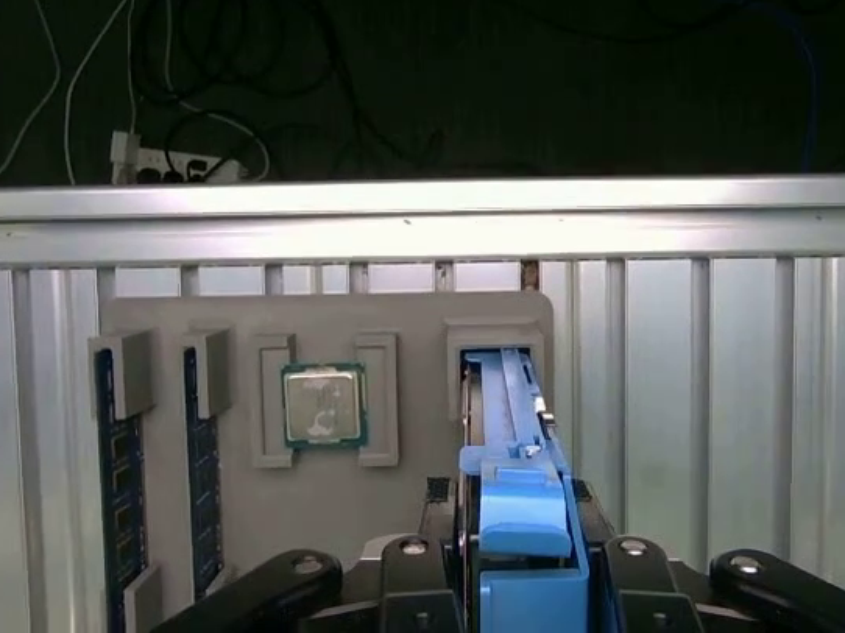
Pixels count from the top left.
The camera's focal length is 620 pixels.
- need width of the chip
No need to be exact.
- 3 cm
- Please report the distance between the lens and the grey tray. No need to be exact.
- 28 cm
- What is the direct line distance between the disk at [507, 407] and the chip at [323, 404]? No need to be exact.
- 11 cm
